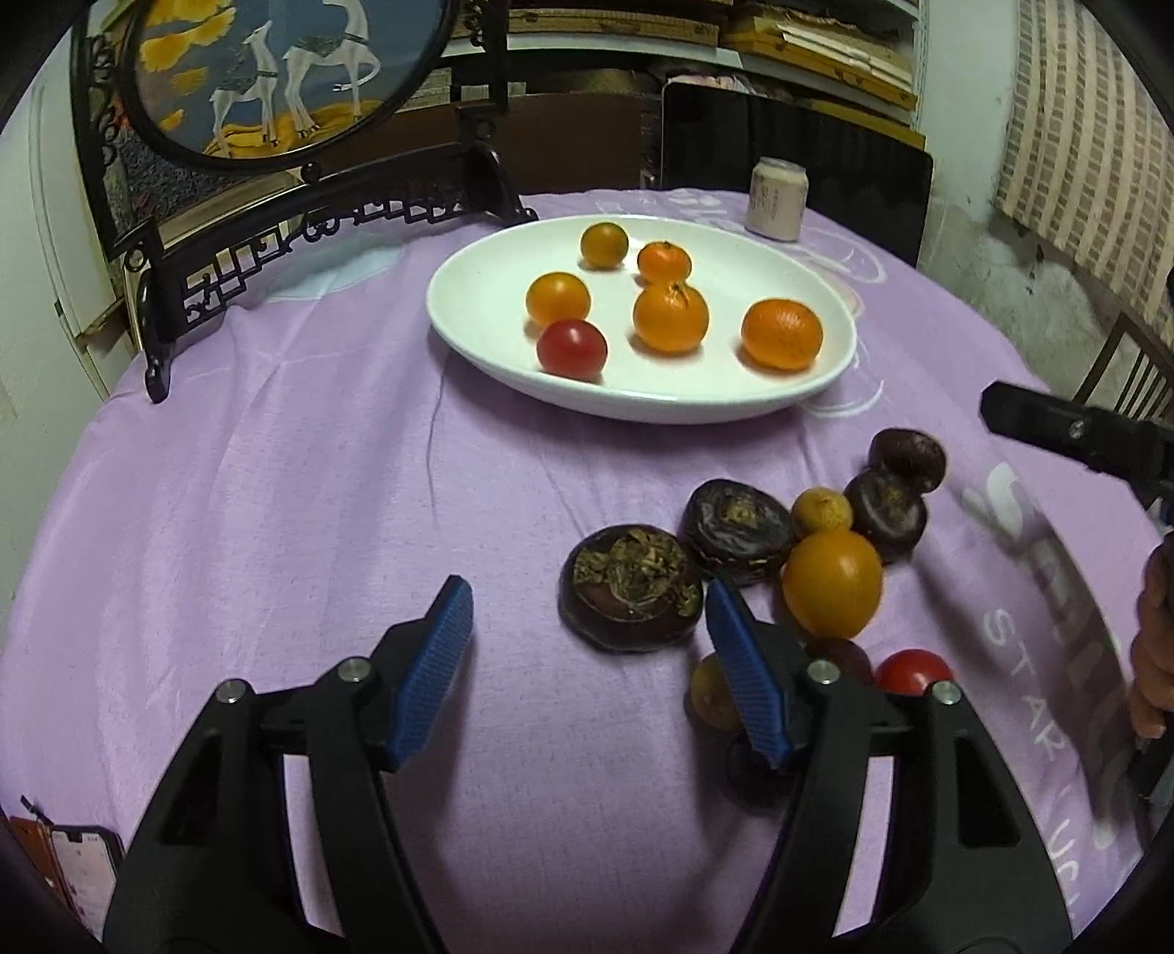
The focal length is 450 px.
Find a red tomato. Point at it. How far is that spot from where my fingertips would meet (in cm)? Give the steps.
Where the fingertips would meet: pixel (586, 583), depth ≈ 13.1 cm
Red tomato: pixel (572, 349), depth ≈ 19.5 cm
Forward = object depth - fingertip depth = 19.5 - 13.1 = 6.4 cm
Right of the fingertips ≈ -0.6 cm
Down from the fingertips ≈ -8.6 cm
Total distance = √(forward² + right² + down²) = √(6.4² + (-0.6)² + (-8.6)²) = 10.7 cm
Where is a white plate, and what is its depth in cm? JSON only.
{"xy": [478, 289], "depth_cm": 27.1}
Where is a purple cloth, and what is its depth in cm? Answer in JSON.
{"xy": [323, 461], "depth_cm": 18.6}
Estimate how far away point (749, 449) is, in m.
0.197
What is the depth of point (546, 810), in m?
0.099
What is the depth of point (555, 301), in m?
0.224
